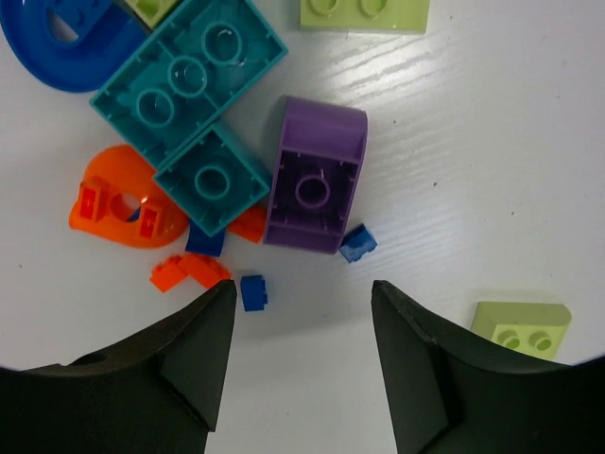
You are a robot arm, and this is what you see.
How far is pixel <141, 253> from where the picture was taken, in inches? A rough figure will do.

approx. 7 in

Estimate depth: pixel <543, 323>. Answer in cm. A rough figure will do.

approx. 18 cm

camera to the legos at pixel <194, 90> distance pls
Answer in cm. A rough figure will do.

approx. 13 cm

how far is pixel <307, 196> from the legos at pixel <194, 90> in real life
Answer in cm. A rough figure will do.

approx. 6 cm

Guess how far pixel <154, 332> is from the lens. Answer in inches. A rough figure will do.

approx. 4 in

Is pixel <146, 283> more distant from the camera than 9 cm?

yes

